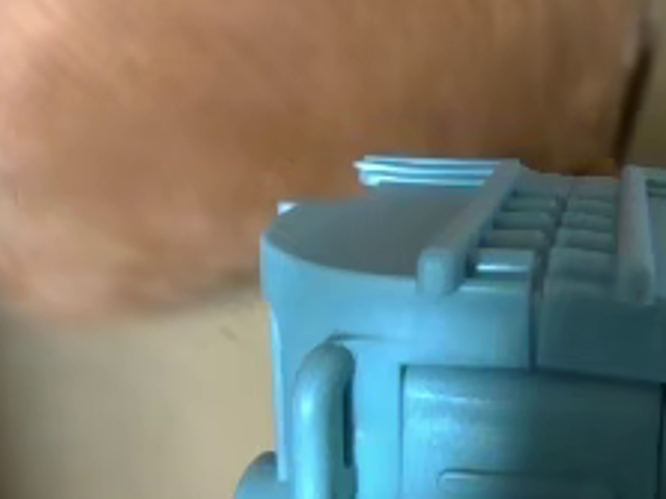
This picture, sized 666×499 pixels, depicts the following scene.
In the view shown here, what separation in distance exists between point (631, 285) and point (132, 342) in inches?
5.82

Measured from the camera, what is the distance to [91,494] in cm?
19.8

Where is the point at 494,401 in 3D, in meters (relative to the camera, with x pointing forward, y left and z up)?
(0.066, -0.011, -0.011)

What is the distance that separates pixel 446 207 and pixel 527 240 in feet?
0.037

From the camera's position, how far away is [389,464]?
0.229 ft

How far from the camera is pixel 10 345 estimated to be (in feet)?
0.639

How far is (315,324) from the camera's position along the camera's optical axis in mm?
71

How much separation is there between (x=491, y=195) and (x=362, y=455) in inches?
1.07

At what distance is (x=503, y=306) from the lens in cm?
6.6

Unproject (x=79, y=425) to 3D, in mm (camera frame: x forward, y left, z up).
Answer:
(198, 47, -34)

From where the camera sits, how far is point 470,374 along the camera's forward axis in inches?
2.63

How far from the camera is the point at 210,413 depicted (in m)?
0.202

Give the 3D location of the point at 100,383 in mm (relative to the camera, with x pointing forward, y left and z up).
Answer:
(198, 43, -26)

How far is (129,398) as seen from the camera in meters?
0.199

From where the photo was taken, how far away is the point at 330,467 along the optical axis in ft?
0.227
